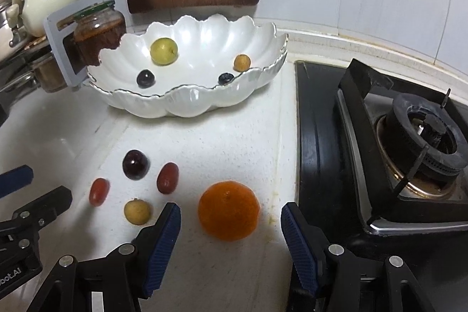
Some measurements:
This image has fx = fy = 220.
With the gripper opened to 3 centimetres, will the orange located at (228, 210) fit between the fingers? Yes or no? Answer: no
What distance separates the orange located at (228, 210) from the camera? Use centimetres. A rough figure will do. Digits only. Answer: 14
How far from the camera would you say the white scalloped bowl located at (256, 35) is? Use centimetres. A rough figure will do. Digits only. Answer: 33
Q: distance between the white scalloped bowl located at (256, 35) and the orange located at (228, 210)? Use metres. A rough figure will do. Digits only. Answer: 0.30
